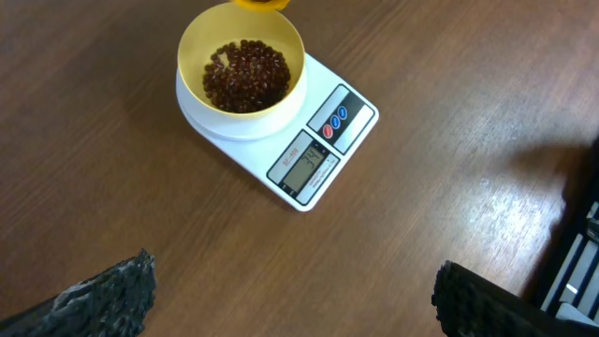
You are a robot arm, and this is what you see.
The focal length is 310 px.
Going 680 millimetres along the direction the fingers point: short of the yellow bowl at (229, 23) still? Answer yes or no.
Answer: No
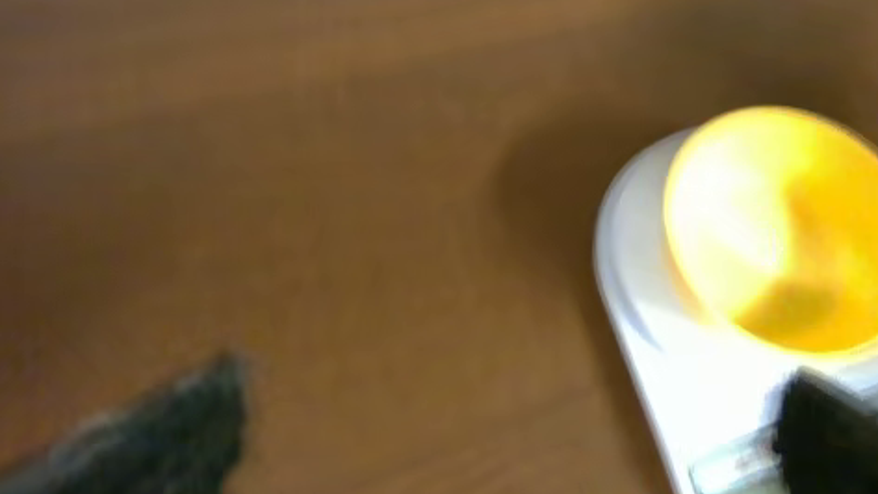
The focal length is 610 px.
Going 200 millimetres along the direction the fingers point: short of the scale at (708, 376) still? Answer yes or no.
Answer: No
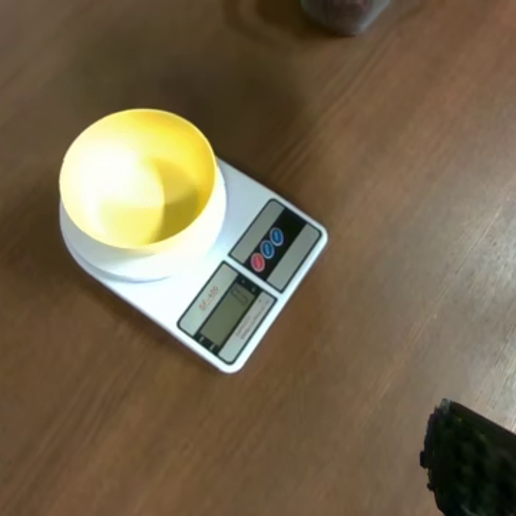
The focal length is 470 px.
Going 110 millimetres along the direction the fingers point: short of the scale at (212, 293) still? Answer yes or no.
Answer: Yes
